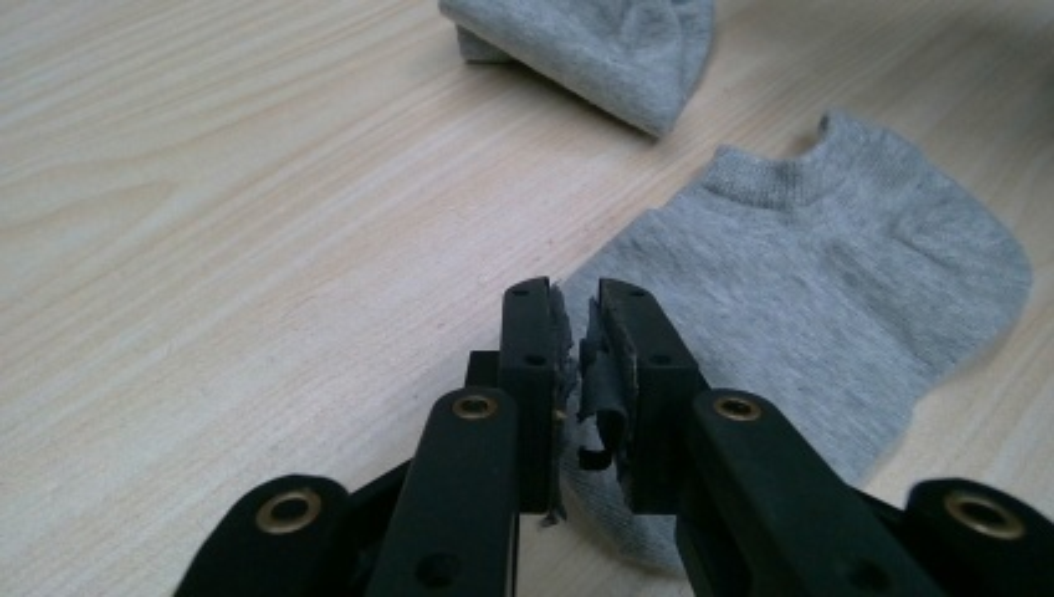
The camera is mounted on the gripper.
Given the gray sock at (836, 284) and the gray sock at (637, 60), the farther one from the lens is the gray sock at (637, 60).
